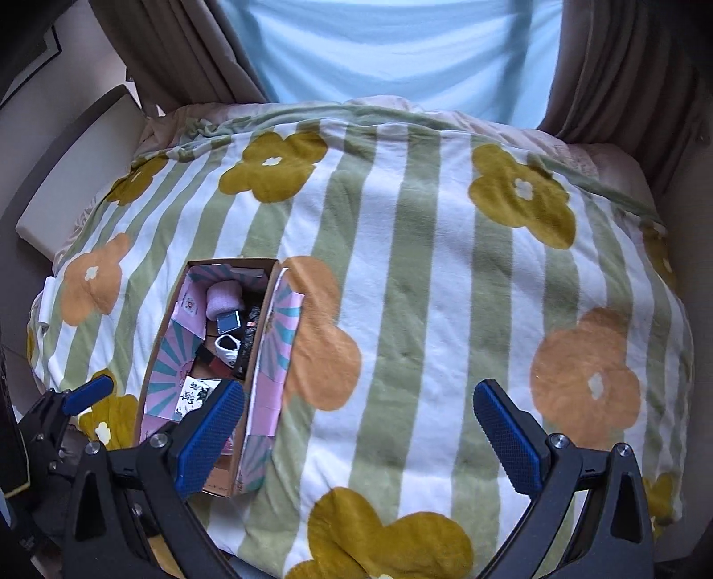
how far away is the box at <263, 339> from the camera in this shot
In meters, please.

0.317 meters

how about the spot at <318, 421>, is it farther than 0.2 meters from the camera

Yes

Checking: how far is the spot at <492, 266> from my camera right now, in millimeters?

399 millimeters

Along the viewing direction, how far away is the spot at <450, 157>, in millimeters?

498 millimeters

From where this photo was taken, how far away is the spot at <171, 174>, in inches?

24.1 inches

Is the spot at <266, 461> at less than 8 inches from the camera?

No

